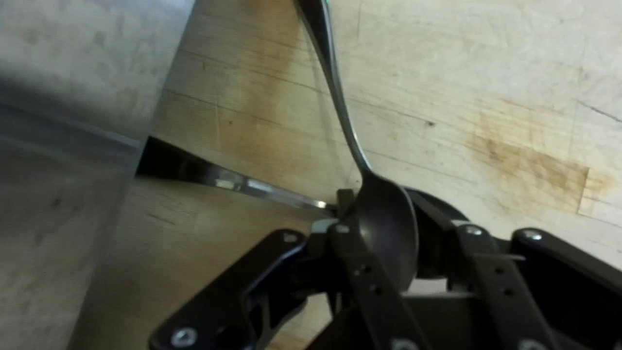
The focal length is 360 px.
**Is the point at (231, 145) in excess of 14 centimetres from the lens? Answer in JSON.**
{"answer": true}

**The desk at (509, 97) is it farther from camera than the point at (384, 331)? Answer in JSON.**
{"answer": true}

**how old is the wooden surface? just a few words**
can't tell from the photo

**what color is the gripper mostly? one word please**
black

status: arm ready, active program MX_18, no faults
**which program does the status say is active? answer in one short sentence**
the active program is MX_18.

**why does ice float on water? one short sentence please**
ice floats because it's less dense than liquid water.

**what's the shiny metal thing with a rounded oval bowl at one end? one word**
spoon

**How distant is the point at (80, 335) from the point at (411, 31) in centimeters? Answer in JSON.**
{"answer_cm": 24.1}

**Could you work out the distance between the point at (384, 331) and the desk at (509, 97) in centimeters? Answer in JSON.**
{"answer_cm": 15.6}

